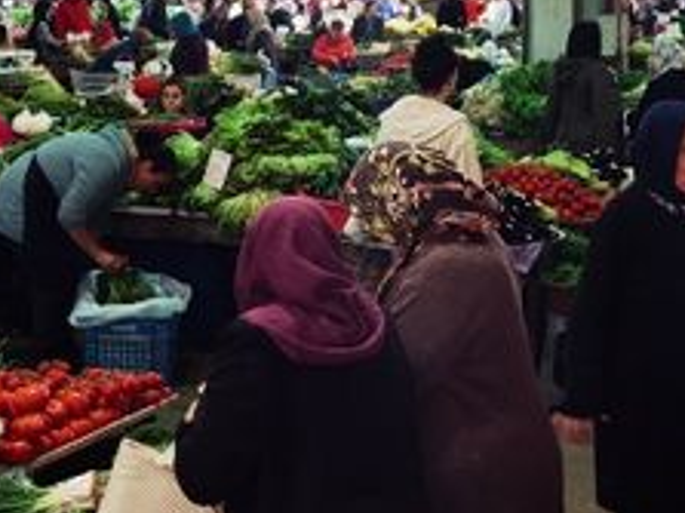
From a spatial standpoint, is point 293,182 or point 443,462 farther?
point 293,182

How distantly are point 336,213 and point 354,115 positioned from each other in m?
3.12

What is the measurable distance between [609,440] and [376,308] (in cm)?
164

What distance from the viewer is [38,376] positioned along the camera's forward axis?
4.58m

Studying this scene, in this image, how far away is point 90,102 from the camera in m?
10.0

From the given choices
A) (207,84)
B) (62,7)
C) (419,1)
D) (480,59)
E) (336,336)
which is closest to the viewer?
(336,336)

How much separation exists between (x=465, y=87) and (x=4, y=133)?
167 inches

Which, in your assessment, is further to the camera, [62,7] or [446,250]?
[62,7]

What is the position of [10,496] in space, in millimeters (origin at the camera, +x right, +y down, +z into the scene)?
(-836, 601, 3627)

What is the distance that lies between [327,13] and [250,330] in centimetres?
2187

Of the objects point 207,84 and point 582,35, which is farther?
point 207,84

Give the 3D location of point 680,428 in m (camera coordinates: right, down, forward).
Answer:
(0.97, 0.49, 4.16)

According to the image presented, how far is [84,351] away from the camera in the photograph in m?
6.50

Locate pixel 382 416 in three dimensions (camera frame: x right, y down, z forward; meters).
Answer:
(0.07, 0.30, 2.72)

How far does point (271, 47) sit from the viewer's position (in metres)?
16.5

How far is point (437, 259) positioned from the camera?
3026 mm

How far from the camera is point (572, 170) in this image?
25.9 feet

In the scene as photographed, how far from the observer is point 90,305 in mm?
6317

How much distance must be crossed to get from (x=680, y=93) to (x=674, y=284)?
12.9ft

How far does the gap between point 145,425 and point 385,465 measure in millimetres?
1938

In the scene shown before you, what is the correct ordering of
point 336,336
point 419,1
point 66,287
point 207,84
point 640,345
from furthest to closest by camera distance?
point 419,1 > point 207,84 > point 66,287 > point 640,345 > point 336,336

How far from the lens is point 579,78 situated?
28.8 ft

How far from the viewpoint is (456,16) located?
18679 mm
